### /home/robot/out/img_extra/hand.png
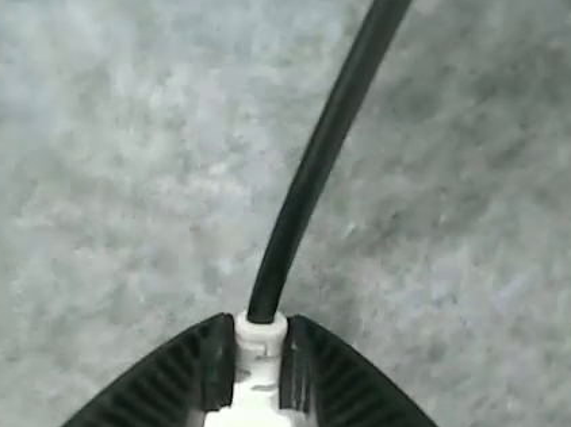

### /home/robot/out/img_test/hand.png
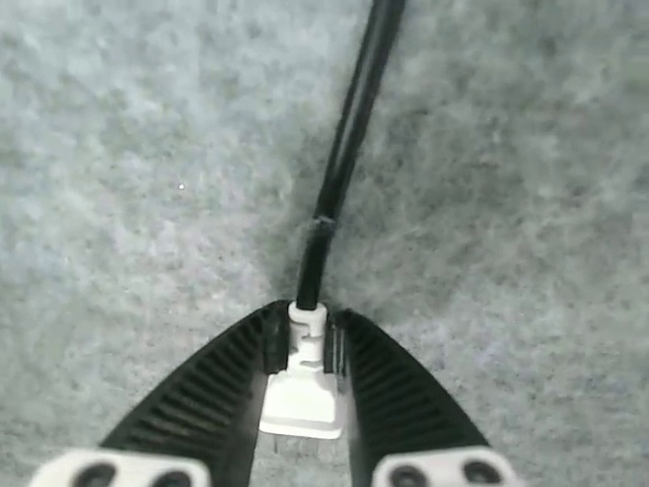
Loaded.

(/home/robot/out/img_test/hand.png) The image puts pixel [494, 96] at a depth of 91 mm.
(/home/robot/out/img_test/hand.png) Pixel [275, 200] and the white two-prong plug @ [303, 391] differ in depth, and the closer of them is pixel [275, 200].
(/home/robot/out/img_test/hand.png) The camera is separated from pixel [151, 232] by 109 mm.
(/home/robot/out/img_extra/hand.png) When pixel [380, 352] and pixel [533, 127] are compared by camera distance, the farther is pixel [380, 352].
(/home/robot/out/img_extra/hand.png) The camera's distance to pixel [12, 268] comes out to 147 mm.
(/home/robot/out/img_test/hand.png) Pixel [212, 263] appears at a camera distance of 113 mm.
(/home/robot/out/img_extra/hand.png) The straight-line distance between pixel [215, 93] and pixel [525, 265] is 81 mm.
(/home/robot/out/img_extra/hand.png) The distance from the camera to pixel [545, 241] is 138 mm.
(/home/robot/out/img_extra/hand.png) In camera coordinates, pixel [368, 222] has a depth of 138 mm.
